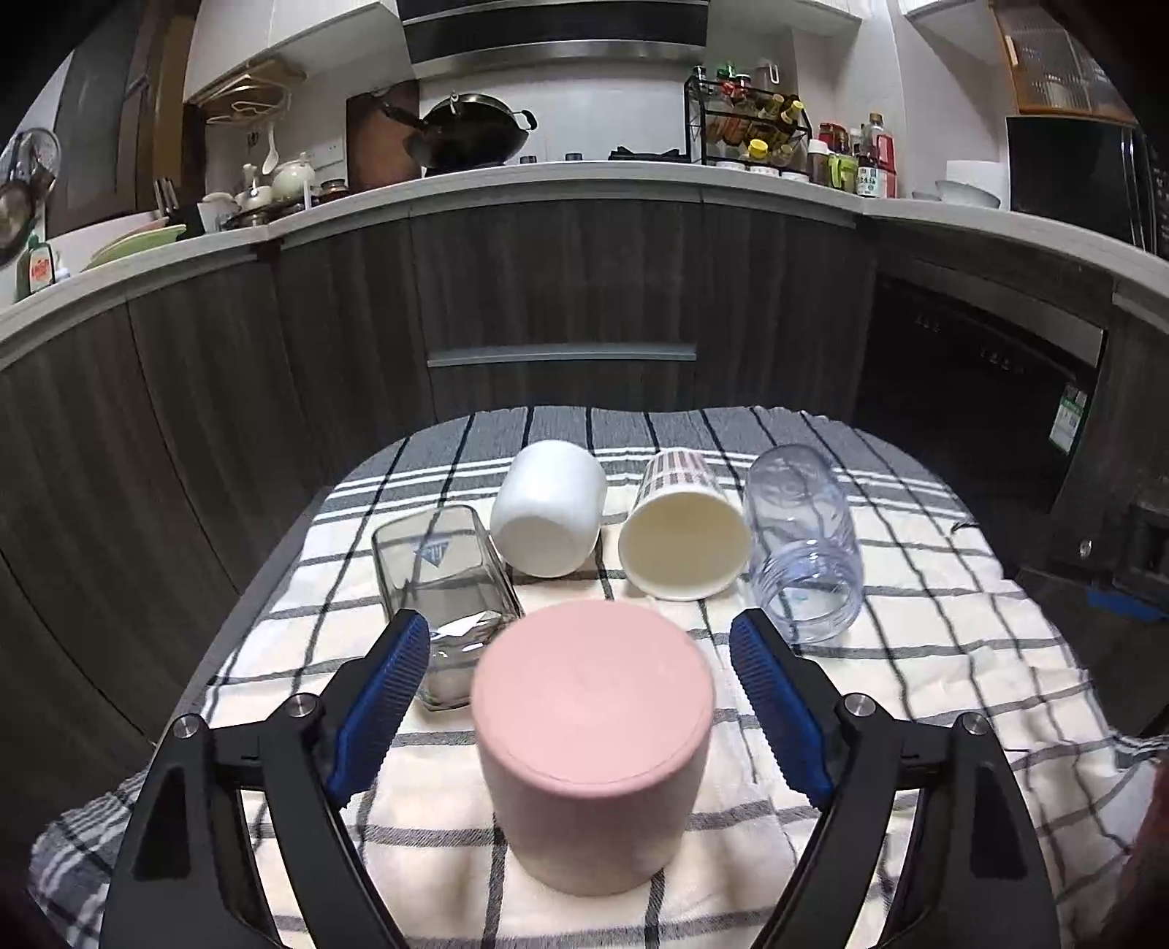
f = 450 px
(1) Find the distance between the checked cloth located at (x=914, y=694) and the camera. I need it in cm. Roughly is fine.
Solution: approx. 18cm
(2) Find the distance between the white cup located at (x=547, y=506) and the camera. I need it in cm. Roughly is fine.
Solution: approx. 24cm
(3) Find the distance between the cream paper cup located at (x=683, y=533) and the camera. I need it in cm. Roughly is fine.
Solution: approx. 24cm
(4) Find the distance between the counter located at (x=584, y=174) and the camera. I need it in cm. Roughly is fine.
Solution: approx. 69cm
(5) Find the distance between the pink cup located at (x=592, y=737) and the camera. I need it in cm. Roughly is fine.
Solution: approx. 9cm
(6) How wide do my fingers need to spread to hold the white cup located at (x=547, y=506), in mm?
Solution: approx. 62mm
